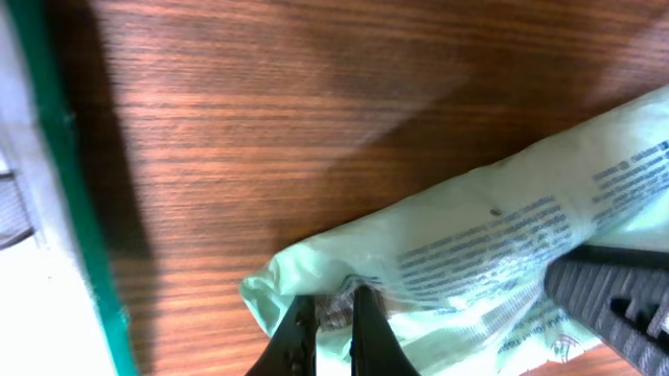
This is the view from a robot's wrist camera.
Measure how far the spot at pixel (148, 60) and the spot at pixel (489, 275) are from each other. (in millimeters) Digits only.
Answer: 91
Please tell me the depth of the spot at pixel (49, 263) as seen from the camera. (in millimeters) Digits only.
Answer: 66
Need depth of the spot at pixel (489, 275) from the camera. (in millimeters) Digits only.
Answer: 86
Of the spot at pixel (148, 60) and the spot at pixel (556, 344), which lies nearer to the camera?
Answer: spot at pixel (148, 60)
